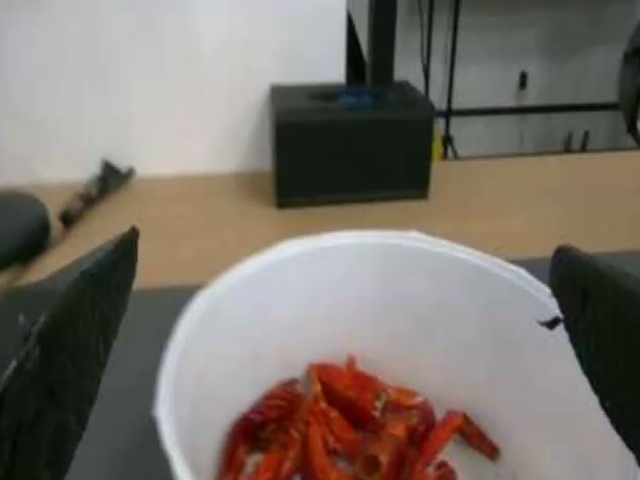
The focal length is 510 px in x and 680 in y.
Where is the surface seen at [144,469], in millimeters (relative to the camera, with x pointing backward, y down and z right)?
(-322, 113, -116)

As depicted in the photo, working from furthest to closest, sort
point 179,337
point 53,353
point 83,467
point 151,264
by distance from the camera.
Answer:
point 151,264
point 83,467
point 179,337
point 53,353

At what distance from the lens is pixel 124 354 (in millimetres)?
409

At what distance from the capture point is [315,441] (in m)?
0.30

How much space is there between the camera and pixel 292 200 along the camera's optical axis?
24.74 inches

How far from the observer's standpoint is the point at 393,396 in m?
0.33

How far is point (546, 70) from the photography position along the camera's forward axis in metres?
3.09

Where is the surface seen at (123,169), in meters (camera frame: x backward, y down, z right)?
(-0.707, -0.075, -0.281)

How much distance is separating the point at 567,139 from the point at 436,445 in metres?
3.25

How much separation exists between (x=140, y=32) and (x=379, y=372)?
0.50m

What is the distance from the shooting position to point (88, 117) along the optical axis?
67.8cm

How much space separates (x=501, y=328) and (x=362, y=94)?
40.5 centimetres

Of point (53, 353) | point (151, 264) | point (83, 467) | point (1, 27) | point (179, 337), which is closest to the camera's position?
point (53, 353)

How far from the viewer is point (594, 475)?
9.46 inches

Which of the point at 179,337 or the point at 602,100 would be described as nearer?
the point at 179,337

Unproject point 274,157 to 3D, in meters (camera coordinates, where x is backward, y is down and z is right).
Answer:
(-0.612, -0.075, -0.056)

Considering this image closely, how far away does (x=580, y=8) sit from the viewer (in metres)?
3.00

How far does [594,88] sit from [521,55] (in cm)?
53.7

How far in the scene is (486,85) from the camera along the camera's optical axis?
3056 millimetres

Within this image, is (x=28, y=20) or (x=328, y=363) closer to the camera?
(x=328, y=363)

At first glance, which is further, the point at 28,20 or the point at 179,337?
the point at 28,20

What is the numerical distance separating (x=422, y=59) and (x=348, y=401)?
2.75 m

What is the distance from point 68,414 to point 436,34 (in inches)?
118.51
